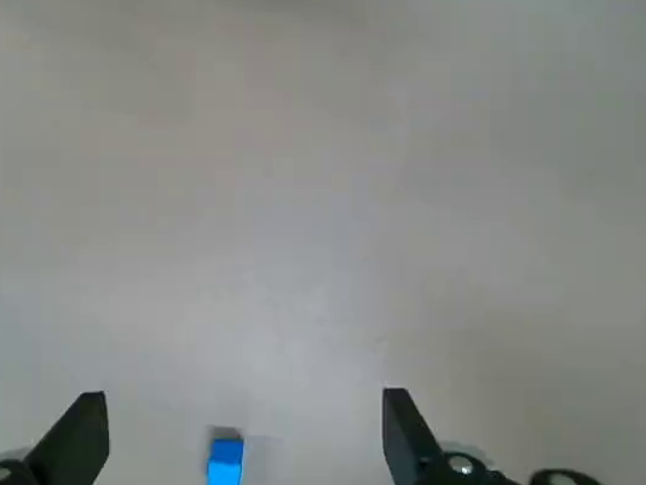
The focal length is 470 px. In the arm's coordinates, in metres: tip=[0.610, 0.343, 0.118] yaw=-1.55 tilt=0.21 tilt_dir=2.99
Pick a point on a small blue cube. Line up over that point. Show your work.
Small blue cube: at (223, 483)
Going straight down, the gripper lands at: (267, 261)
Offset right in the picture ~ -0.029 m
Offset up in the picture ~ -0.139 m
Picture right, in the arm's axes = (cos(yaw), sin(yaw)) = (cos(-1.55), sin(-1.55)) = (0.021, -1.000)
Picture up, in the arm's axes = (-sin(yaw), cos(yaw)) = (1.000, 0.021)
Move = offset right * picture right + offset up * picture up = -0.029 * (0.021, -1.000) + (-0.139) * (1.000, 0.021) = (-0.140, 0.026) m
Goal = tip + move = (0.610, 0.343) + (-0.140, 0.026) = (0.470, 0.369) m
Length of the move = sqrt((-0.140)**2 + 0.026**2) = 0.142 m
Lined up already (within 0.02 m)? 0.142 >= 0.02, so no
